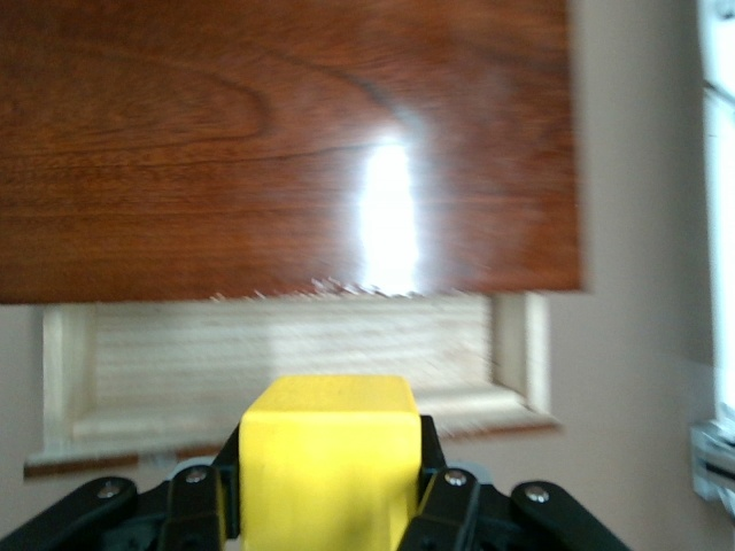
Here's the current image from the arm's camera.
Report the depth value at the point at column 69, row 100. Report lengths in cm.

22.9

So which is further, the point at column 688, row 370 or the point at column 109, row 191?

point at column 688, row 370

How far from the camera would you say the point at column 608, row 390 is, in cm?

44.7

